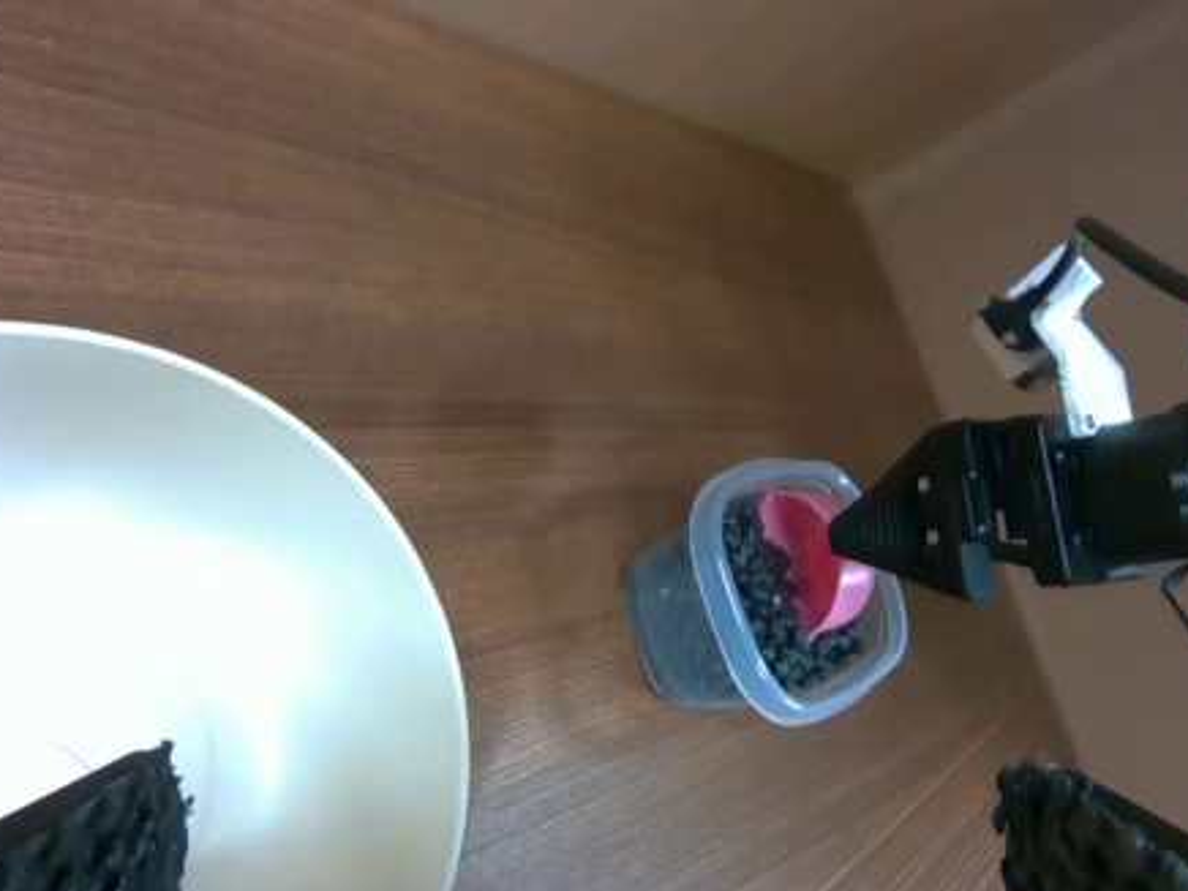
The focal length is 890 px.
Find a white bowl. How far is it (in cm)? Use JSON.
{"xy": [77, 568], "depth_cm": 23.7}
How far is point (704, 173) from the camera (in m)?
0.654
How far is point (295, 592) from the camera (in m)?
0.243
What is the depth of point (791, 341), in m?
0.659
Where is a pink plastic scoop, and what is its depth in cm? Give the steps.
Pixel: (835, 581)
Endpoints: (792, 490), (849, 623)
Size in the image = √((849 − 792)² + (623 − 490)²) = 145 px
Physical size ≈ 7.0 cm
Depth = focal length × physical size ÷ size in the image = 890 × 7.0 ÷ 145 = 43.0 cm
